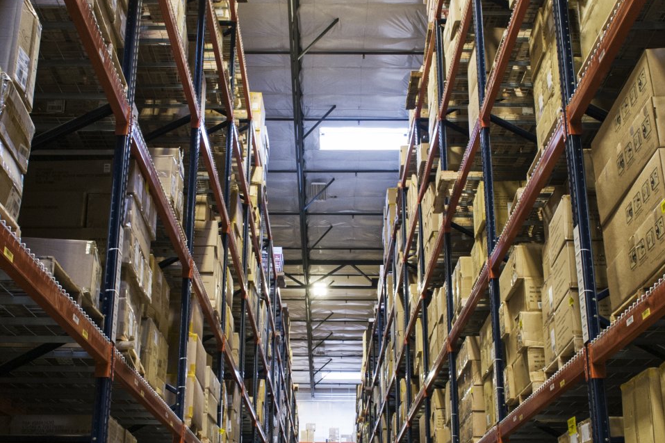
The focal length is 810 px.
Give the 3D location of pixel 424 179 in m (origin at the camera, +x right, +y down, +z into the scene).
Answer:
(1.23, -0.56, 10.95)

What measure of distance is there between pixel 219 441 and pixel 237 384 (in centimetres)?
195

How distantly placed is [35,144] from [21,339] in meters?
1.50

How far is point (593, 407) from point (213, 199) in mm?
5403

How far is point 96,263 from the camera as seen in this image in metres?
5.10

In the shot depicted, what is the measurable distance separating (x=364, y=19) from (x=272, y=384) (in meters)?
7.13

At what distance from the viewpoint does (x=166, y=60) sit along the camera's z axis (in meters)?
7.20

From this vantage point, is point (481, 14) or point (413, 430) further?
point (413, 430)

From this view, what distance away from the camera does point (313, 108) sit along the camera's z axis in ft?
53.8

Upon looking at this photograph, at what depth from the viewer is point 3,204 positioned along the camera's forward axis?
3971 millimetres

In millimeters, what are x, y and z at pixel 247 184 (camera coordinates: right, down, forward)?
(-1181, -507, 11279)

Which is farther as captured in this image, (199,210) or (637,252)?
(199,210)

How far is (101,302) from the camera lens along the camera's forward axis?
5.37 m

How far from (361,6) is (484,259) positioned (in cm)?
746

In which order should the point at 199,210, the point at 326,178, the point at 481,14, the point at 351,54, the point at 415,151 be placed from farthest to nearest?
the point at 326,178
the point at 351,54
the point at 415,151
the point at 199,210
the point at 481,14

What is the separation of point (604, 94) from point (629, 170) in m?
1.20

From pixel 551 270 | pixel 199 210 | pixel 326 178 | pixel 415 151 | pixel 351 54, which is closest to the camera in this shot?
pixel 551 270

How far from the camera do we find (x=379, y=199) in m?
18.9

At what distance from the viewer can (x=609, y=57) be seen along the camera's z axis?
188 inches

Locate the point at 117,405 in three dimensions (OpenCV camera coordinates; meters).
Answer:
(-1.79, 1.53, 6.65)

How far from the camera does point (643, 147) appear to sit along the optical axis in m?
4.43

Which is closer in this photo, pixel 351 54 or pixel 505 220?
pixel 505 220

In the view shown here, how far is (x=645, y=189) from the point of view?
14.5 ft
